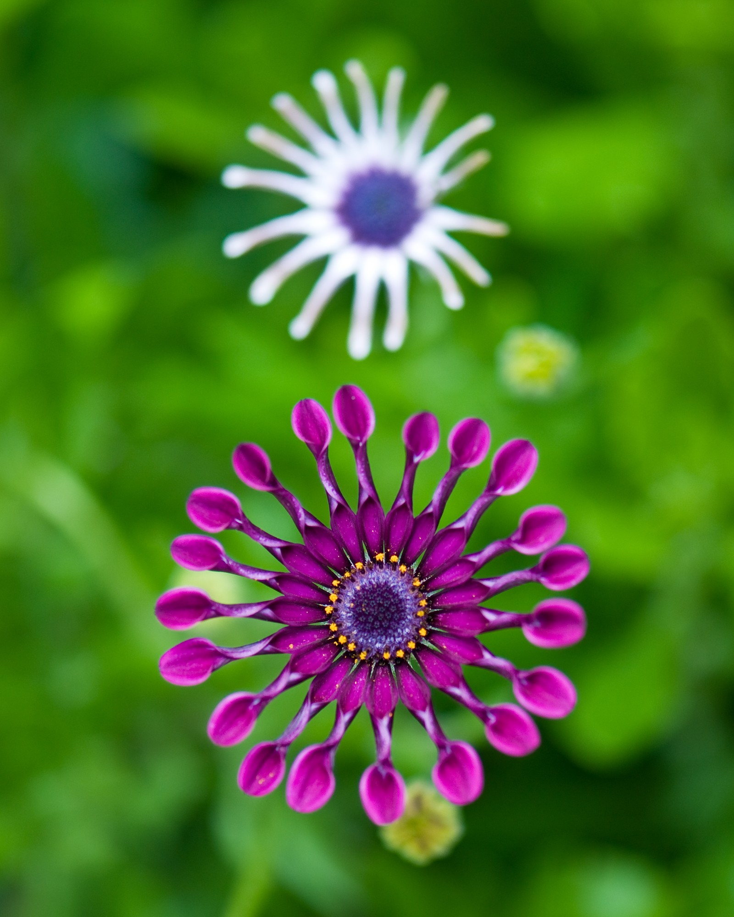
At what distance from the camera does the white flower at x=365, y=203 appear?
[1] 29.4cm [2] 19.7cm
[1] 29.4cm
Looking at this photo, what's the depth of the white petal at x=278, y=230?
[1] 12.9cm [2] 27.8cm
[2] 27.8cm
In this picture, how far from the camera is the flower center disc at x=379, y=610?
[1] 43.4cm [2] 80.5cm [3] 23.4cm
[3] 23.4cm
